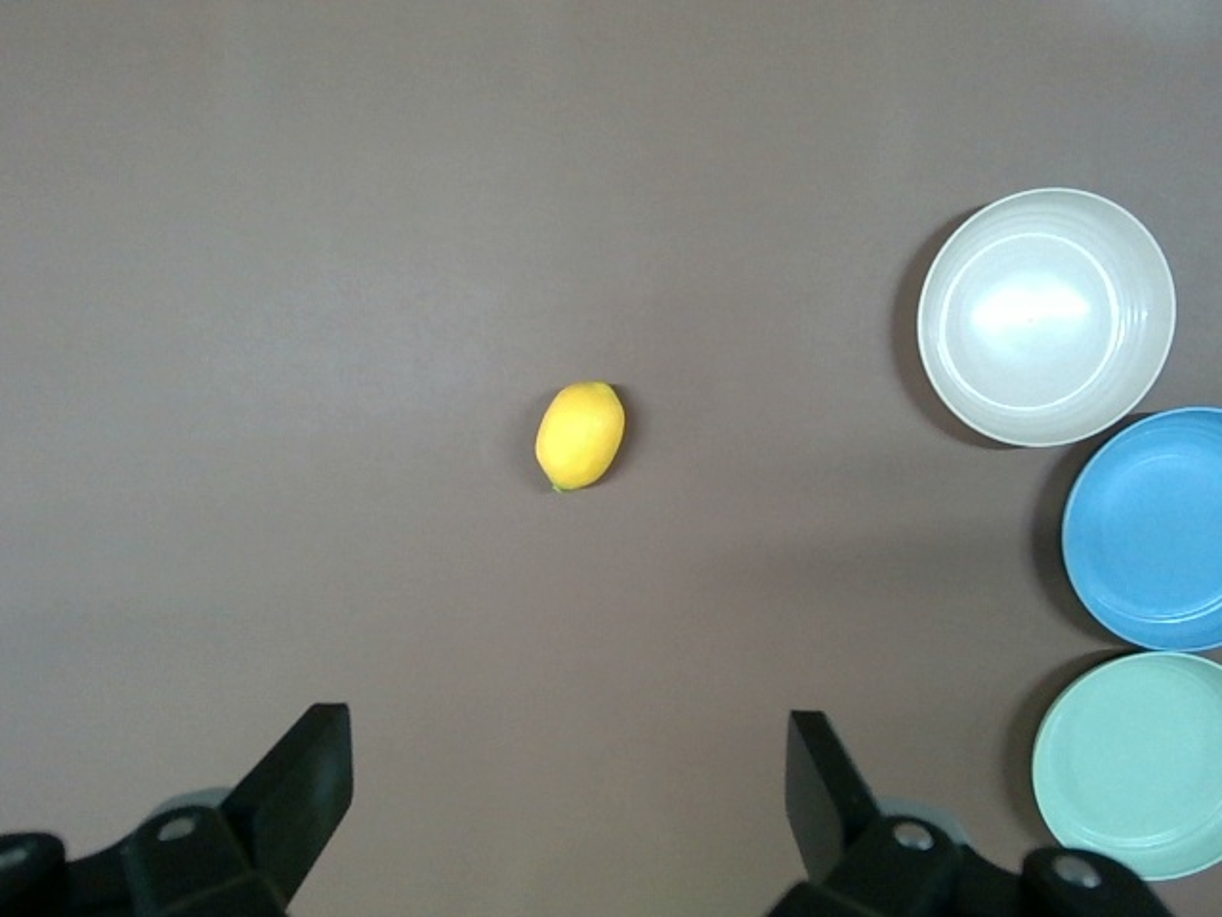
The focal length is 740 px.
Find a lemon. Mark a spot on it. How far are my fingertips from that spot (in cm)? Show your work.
Where the fingertips would meet: pixel (570, 746), depth ≈ 16.4 cm
Lemon: pixel (579, 438), depth ≈ 55.9 cm
Forward = object depth - fingertip depth = 55.9 - 16.4 = 39.5 cm
Right of the fingertips ≈ -1.8 cm
Down from the fingertips ≈ -8.4 cm
Distance = √(forward² + right² + down²) = √(39.5² + (-1.8)² + (-8.4)²) = 40.4 cm
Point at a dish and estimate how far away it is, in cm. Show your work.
Pixel: (1045, 314)
Edges: (919, 318), (1175, 318)
Size in the image = 1175 - 919 = 256 px
Real size ≈ 19.6 cm
Depth = focal length × real size / size in the image = 740 × 19.6 / 256 = 56.7 cm
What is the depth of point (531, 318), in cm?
60.4
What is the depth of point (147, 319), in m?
0.613
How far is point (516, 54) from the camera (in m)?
0.583
